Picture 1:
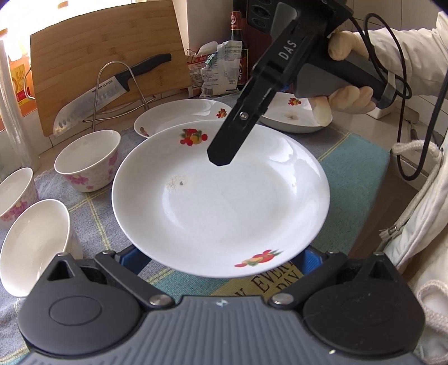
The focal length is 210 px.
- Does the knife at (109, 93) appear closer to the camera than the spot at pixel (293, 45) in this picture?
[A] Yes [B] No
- [B]
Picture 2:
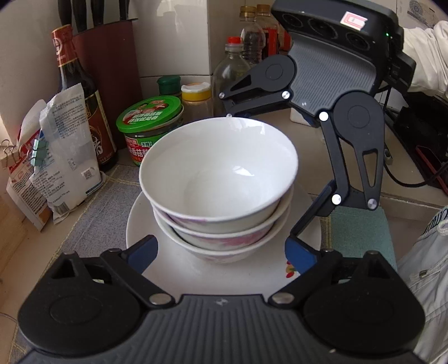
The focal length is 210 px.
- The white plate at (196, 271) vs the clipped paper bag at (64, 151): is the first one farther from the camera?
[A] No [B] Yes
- [A]
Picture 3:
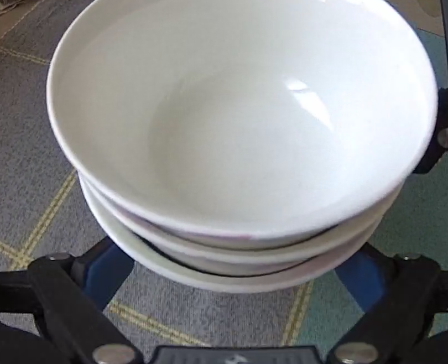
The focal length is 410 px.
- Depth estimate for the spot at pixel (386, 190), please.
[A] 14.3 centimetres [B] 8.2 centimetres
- [B]
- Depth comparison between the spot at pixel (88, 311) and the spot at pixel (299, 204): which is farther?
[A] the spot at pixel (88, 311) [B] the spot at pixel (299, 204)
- [B]
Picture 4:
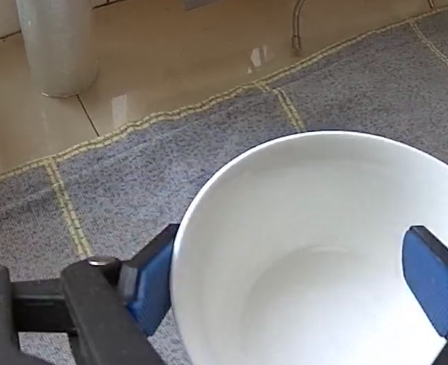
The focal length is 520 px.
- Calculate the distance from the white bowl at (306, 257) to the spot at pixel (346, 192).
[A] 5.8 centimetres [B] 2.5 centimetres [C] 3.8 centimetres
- [B]
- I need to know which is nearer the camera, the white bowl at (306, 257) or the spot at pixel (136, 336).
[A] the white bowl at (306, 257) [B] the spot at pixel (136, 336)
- [B]
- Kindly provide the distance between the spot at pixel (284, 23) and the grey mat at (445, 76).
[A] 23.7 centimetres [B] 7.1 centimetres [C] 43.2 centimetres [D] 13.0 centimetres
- [D]
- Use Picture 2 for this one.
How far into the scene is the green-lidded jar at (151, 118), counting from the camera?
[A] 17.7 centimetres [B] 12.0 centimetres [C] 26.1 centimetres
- [C]
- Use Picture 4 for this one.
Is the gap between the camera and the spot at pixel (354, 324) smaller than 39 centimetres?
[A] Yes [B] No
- [A]
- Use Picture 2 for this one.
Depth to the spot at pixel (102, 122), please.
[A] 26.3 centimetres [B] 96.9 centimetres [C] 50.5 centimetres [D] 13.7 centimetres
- [A]
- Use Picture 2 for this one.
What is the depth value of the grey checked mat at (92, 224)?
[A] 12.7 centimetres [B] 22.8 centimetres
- [B]
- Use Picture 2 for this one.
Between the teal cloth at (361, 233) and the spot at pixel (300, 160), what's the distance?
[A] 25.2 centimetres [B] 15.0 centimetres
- [B]
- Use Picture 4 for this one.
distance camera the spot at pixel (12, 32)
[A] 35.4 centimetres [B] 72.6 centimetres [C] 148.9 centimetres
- [A]
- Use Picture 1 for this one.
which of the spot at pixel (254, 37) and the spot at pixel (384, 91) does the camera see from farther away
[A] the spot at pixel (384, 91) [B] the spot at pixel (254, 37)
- [B]
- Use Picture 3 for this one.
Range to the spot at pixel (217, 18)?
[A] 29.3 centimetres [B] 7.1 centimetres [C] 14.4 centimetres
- [C]
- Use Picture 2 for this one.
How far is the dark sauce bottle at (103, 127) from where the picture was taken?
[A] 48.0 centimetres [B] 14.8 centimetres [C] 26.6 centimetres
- [C]
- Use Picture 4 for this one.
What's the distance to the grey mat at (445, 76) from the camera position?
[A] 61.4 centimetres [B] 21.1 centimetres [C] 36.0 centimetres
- [C]
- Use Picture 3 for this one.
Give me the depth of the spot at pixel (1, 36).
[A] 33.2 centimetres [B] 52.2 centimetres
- [A]
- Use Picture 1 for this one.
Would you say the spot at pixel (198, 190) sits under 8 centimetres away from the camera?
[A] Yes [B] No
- [B]
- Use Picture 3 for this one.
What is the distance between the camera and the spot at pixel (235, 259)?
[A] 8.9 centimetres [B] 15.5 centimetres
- [A]
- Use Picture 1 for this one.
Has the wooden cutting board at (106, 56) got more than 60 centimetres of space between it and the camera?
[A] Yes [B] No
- [B]
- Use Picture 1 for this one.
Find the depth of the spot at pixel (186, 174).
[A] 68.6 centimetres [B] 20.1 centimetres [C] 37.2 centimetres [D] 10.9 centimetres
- [B]
